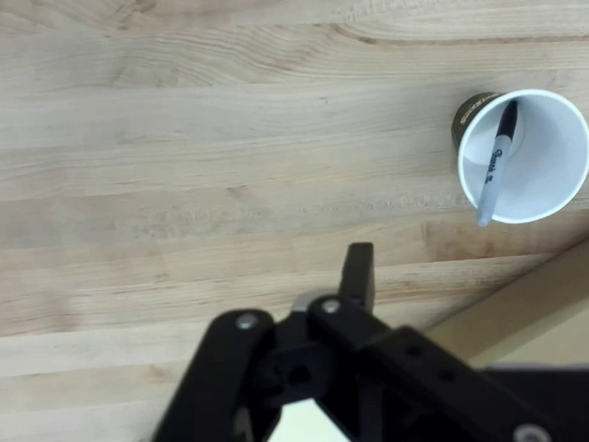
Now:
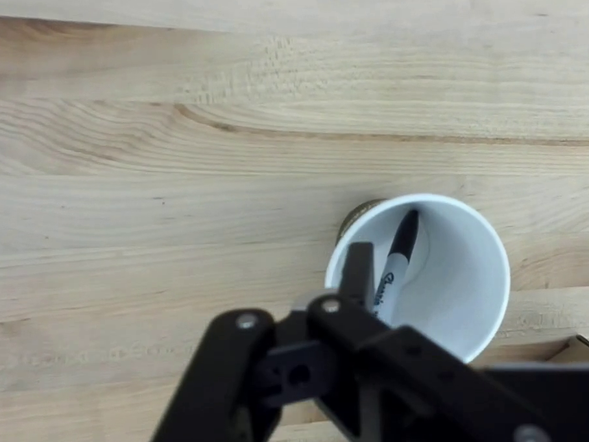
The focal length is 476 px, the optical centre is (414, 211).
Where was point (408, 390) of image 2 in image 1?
on the gripper
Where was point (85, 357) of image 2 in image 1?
[282, 212]
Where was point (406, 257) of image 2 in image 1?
[509, 137]
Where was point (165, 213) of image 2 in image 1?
[328, 109]
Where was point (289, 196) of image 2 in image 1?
[416, 93]
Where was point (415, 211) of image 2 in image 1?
[515, 102]
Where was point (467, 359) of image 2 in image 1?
[557, 209]
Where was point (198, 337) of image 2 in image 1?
[354, 199]
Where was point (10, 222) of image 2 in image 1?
[229, 119]
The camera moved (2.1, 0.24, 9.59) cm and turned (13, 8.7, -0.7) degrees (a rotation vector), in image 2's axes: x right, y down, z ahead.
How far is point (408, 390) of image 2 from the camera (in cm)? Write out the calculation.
In image 1: it moves with the camera, so can't triangulate
Estimated depth ≈ 8.3 cm
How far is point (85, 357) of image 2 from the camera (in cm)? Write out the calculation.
In image 1: (282, 212)
Lens distortion: small
Corrected for the turn = (282, 212) rotated by (-13, -8.7, 0.7) degrees = (194, 323)
Disparity in x = 194 − 85 = 109 px
Pixels from centre = 194 − 414 = -220 px
Depth = (focal length × move right − pixels from centre × move ahead) / disparity = (476 × 2.1 − (-220) × 9.59) / 109 = (999.6 − (-2109.8)) / 109 = 3109.4 / 109 = 28.5 cm
